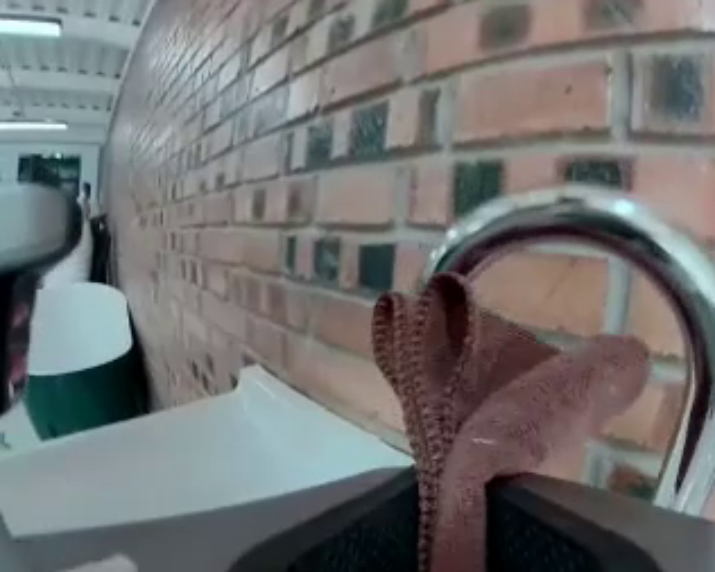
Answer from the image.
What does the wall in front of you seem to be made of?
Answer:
The wall seems to be made of bricks.
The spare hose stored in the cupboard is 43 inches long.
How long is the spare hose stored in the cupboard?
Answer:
The spare hose is 43 inches long.
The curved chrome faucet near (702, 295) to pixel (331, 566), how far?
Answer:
13.0 centimeters
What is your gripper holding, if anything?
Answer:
A reddish-brown cloth
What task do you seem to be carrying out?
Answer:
Handling a cloth near a sink
